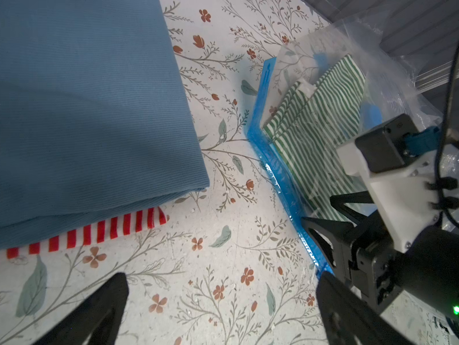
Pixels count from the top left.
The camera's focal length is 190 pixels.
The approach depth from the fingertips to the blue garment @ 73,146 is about 50 millimetres.
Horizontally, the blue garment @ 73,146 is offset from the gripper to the left.
